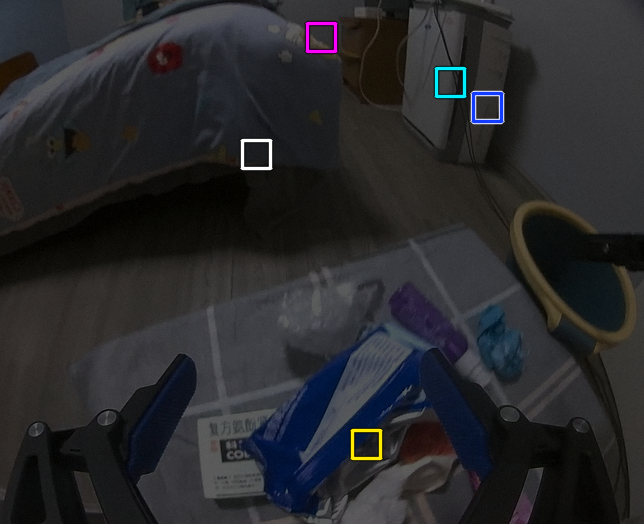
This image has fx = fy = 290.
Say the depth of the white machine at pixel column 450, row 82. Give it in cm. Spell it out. Seventy-five centimetres
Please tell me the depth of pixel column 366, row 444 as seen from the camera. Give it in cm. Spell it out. Sixteen centimetres
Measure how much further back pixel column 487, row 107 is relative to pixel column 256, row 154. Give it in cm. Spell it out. Twenty-six centimetres
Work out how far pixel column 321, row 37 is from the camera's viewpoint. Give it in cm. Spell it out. Two hundred two centimetres
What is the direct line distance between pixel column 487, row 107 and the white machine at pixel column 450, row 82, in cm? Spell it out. Seventeen centimetres
